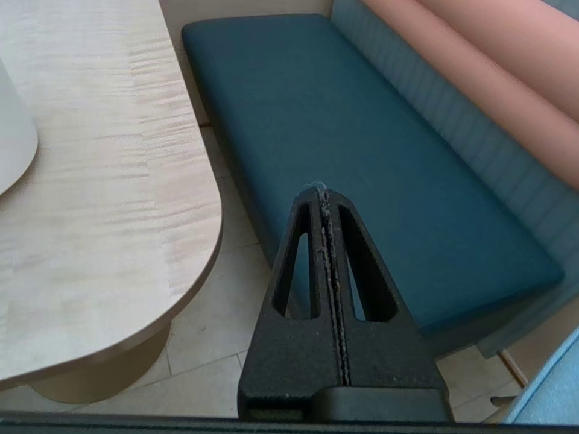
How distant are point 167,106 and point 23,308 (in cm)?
29.5

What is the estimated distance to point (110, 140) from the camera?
45.5 cm

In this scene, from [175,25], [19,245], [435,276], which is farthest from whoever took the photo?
[175,25]

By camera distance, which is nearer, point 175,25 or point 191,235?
point 191,235

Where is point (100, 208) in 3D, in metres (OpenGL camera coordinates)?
(-0.194, 0.009, -0.390)

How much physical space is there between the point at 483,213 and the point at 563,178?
0.159m

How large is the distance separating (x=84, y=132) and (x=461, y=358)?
3.479 feet

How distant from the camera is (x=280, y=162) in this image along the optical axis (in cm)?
88.4

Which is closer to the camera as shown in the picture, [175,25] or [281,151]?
[281,151]

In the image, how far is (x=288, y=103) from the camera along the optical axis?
101.9cm

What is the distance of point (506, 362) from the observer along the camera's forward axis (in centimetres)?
104.5

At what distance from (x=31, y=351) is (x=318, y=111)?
0.853 metres

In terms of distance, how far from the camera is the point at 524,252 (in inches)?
30.73

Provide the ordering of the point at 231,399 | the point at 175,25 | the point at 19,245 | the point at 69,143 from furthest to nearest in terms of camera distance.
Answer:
the point at 175,25 → the point at 231,399 → the point at 69,143 → the point at 19,245

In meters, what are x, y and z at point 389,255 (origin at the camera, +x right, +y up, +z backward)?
(0.190, -0.075, -0.743)

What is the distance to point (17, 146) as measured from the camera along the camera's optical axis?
1.251ft

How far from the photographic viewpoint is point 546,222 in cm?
81.1

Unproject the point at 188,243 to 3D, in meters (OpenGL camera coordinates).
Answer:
(-0.099, -0.025, -0.372)

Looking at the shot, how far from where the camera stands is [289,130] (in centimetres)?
95.4

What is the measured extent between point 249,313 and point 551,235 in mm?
751

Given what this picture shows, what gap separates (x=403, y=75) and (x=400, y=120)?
6.86 inches

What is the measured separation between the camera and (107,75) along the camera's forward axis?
0.534 metres

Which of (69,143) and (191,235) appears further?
(69,143)
